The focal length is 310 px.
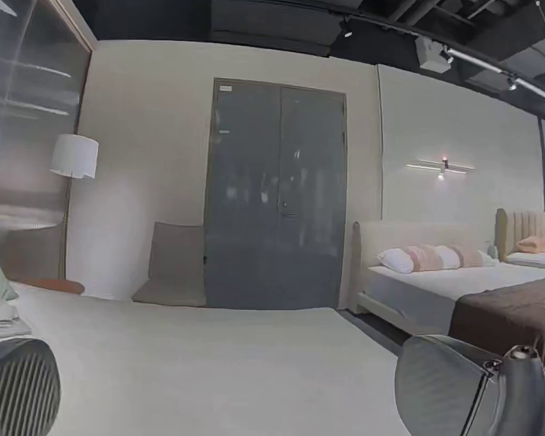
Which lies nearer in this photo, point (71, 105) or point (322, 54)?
point (71, 105)

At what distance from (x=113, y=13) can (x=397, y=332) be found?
432.3 cm

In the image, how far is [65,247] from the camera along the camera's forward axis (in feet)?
8.250

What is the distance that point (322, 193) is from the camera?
309.3 cm

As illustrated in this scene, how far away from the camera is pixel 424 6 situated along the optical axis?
271.3cm

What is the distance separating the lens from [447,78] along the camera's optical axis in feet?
11.469

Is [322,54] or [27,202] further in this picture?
[322,54]

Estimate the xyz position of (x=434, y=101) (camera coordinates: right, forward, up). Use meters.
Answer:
(2.081, 3.370, 1.404)

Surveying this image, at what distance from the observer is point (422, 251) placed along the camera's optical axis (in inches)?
108.64

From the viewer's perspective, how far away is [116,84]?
263.8 cm

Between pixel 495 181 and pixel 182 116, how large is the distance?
13.579 ft

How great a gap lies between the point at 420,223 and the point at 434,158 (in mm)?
817

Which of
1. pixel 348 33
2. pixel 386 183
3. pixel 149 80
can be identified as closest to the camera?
pixel 348 33

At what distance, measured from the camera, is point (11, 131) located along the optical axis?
1.498 metres

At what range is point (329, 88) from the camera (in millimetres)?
3104

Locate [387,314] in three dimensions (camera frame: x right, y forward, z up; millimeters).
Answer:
(971, 2400, -811)

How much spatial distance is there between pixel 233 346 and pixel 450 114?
152.45 inches

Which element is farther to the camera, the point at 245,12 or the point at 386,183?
the point at 386,183

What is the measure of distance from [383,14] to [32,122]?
393.1 cm

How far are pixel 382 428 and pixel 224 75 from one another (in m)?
3.088

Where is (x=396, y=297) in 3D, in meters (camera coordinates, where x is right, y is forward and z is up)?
(1.015, 2.338, -0.646)

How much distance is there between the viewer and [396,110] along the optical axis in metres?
3.253

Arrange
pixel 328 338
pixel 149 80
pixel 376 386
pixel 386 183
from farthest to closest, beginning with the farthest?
pixel 386 183
pixel 149 80
pixel 328 338
pixel 376 386
